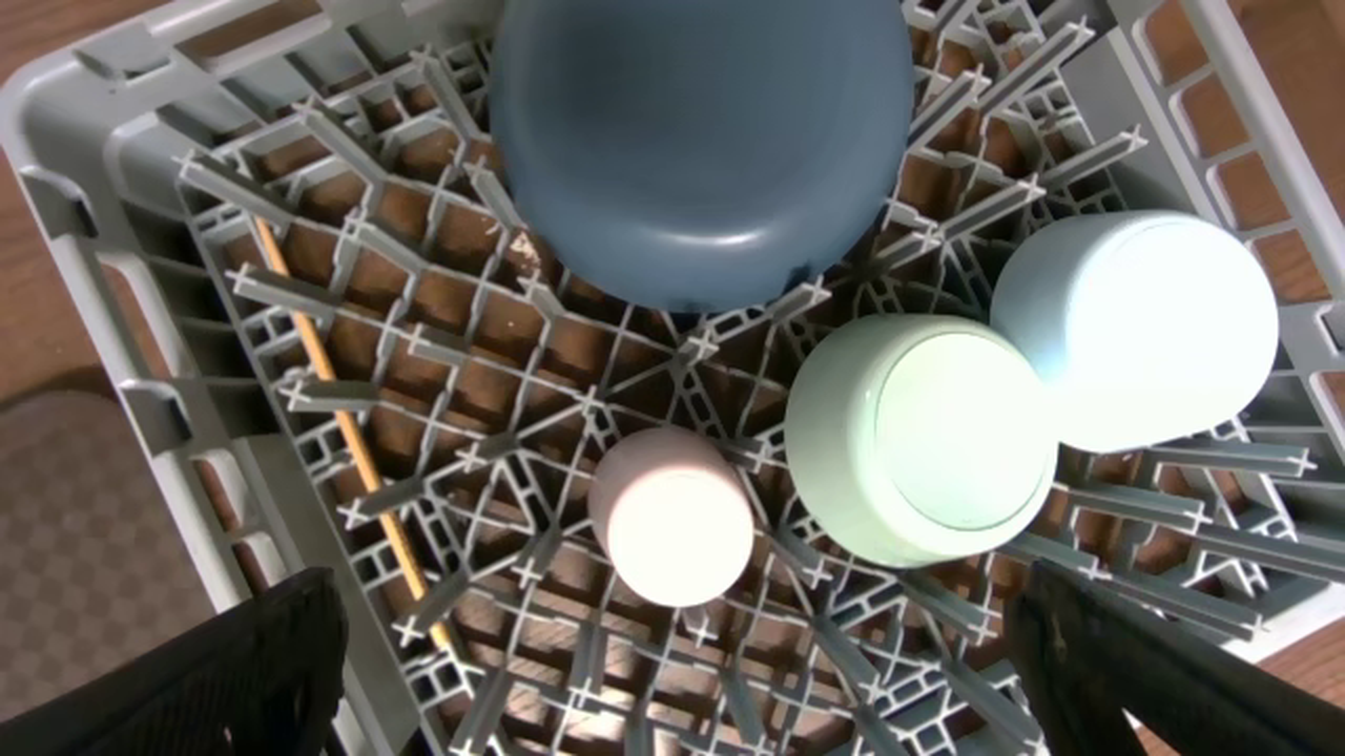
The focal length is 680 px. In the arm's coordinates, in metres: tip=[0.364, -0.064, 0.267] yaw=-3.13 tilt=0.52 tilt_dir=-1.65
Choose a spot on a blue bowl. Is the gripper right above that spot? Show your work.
Blue bowl: at (702, 116)
Spot straight below the gripper: (647, 504)
Offset right in the image ≈ 0.023 m
Offset up in the image ≈ 0.157 m
Image right, in the arm's axes = (cos(yaw), sin(yaw)) = (cos(-3.13), sin(-3.13)) = (-1.000, -0.012)
Image up, in the arm's axes = (-sin(yaw), cos(yaw)) = (0.012, -1.000)
Move = offset right × image right + offset up × image up = 0.023 × (-1.000, -0.012) + 0.157 × (0.012, -1.000) = (-0.021, -0.157) m
Goal = tip + move = (0.364, -0.064) + (-0.021, -0.157) = (0.343, -0.221) m
Distance to move = √((-0.021)² + (-0.157)²) = 0.158 m
Lined up (within 0.02 m)? 0.158 ≥ 0.02, so no
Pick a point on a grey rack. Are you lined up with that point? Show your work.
Grey rack: at (179, 135)
Spot straight below the gripper: (647, 504)
Offset right in the image ≈ -0.227 m
Offset up in the image ≈ 0.172 m
Image right, in the arm's axes = (cos(yaw), sin(yaw)) = (cos(-3.13), sin(-3.13)) = (-1.000, -0.012)
Image up, in the arm's axes = (-sin(yaw), cos(yaw)) = (0.012, -1.000)
Move = offset right × image right + offset up × image up = -0.227 × (-1.000, -0.012) + 0.172 × (0.012, -1.000) = (0.229, -0.169) m
Goal = tip + move = (0.364, -0.064) + (0.229, -0.169) = (0.593, -0.233) m
Distance to move = √(0.229² + (-0.169)²) = 0.285 m
Lined up (within 0.02 m)? 0.285 ≥ 0.02, so no
